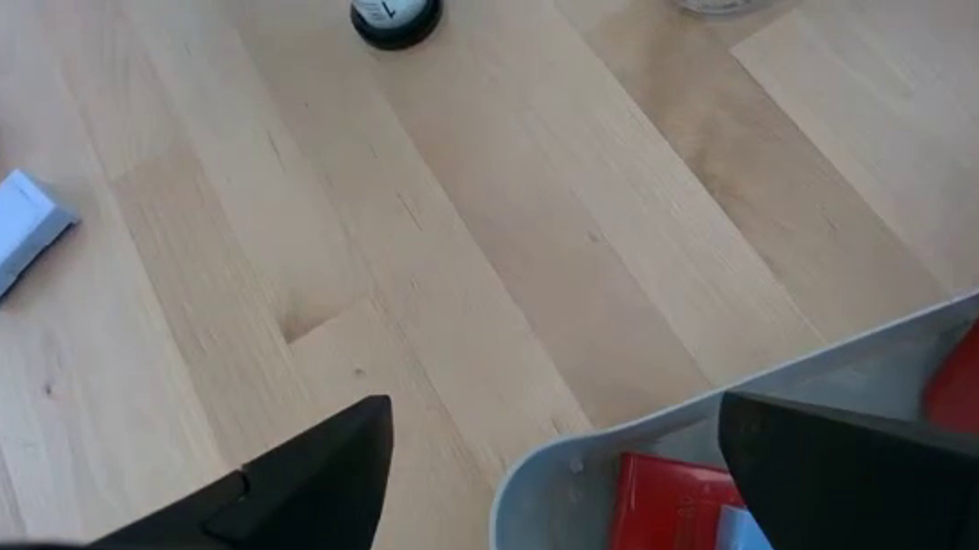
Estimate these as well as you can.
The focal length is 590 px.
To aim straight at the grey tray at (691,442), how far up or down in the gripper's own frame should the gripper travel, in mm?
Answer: It's 64 mm down.
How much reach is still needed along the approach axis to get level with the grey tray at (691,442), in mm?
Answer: 94 mm.
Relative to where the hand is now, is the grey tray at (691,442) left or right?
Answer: That's right.
